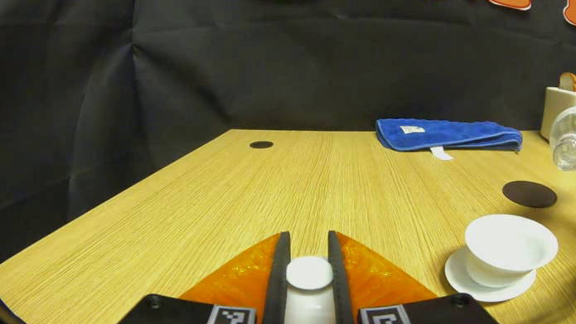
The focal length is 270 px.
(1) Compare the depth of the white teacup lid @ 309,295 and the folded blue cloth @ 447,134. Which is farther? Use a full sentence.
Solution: Measured from the camera, the farther of the white teacup lid @ 309,295 and the folded blue cloth @ 447,134 is the folded blue cloth.
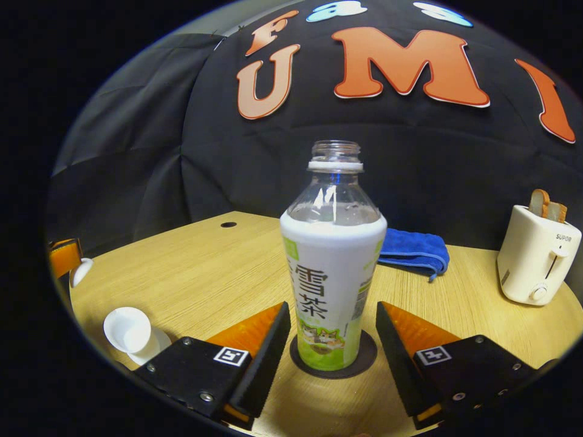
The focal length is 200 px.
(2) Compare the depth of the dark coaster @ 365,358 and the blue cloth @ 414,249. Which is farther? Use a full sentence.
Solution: Measured from the camera, the farther of the dark coaster @ 365,358 and the blue cloth @ 414,249 is the blue cloth.
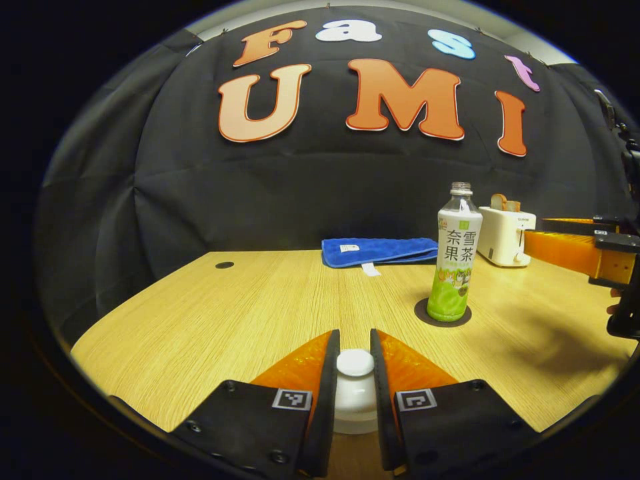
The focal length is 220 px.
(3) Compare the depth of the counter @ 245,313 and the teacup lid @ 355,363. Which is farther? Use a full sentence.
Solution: Measured from the camera, the farther of the counter @ 245,313 and the teacup lid @ 355,363 is the counter.
